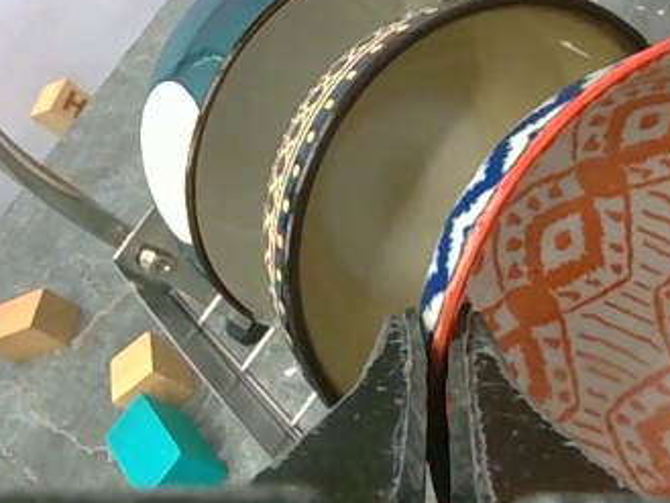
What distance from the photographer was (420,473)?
82mm

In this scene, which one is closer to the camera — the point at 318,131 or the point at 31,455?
the point at 318,131

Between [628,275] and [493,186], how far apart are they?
2.15 inches

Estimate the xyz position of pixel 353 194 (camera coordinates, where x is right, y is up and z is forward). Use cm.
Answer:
(0.5, 1.2, 19.0)

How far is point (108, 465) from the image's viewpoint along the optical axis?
1.364ft

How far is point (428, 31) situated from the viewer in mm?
181

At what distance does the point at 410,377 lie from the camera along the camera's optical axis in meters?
0.111

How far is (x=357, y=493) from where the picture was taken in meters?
0.076

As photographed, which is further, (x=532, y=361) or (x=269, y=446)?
(x=269, y=446)

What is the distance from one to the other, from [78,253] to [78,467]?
157 mm

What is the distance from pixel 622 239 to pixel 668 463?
0.046 meters

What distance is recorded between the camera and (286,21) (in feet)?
0.705

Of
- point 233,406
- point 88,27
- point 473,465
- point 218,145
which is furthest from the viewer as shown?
point 88,27

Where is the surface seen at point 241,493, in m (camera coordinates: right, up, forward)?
(-0.004, -0.010, 0.037)

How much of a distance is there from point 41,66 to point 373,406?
673 mm

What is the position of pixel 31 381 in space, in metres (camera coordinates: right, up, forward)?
(-0.162, -0.070, 0.503)

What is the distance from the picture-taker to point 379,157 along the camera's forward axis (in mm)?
192

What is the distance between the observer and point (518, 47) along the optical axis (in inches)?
7.77

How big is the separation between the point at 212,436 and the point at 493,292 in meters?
0.245

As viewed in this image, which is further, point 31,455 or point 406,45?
point 31,455

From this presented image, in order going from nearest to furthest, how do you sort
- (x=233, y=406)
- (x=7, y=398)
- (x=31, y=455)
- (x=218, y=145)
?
(x=218, y=145) < (x=233, y=406) < (x=31, y=455) < (x=7, y=398)

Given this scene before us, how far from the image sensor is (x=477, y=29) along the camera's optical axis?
0.632ft

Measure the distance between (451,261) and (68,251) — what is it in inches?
18.20
